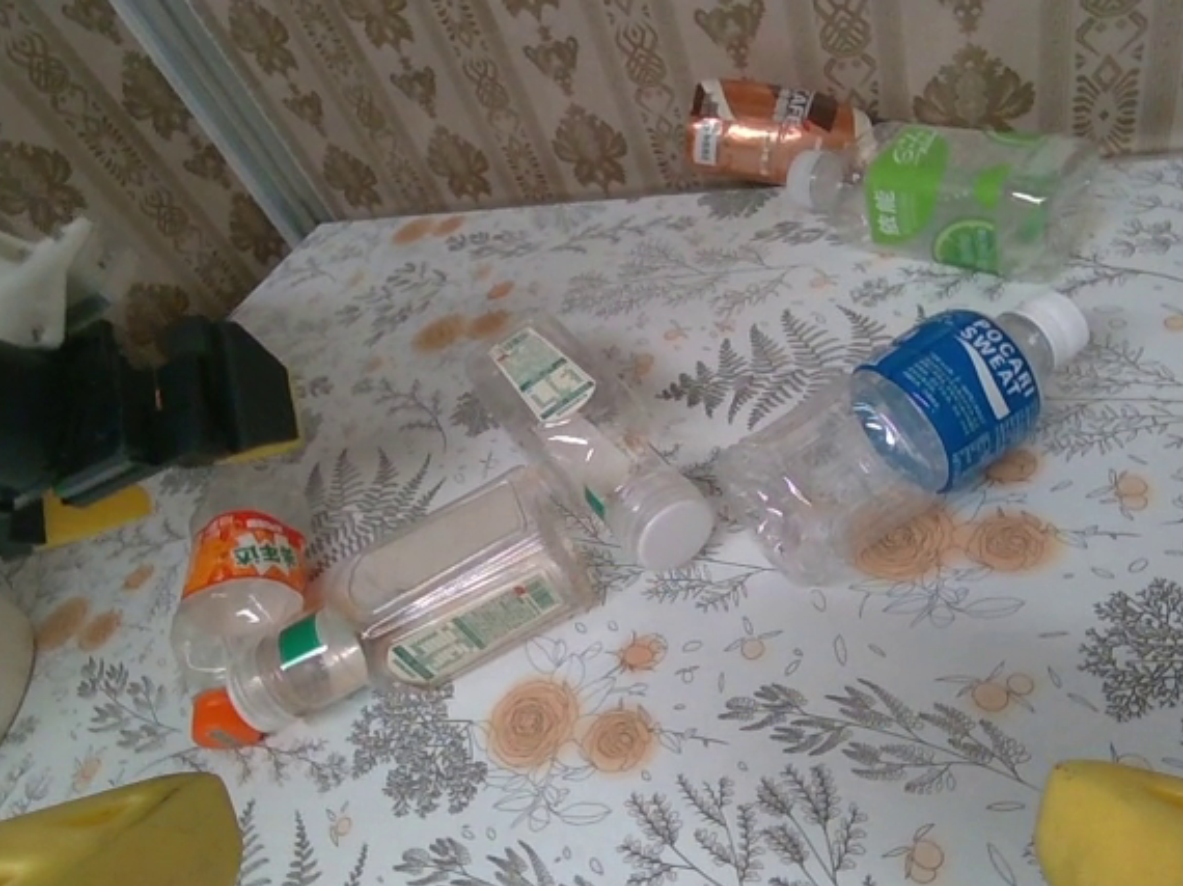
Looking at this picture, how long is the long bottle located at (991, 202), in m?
Best guess, 0.162 metres.
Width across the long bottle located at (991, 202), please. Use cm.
It's about 6.4 centimetres across.
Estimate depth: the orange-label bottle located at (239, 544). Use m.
The orange-label bottle located at (239, 544) sits about 0.406 metres away.
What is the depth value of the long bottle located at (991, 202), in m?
Somewhere near 0.381 metres.
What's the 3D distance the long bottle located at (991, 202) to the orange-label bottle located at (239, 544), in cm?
Around 40.3 centimetres.
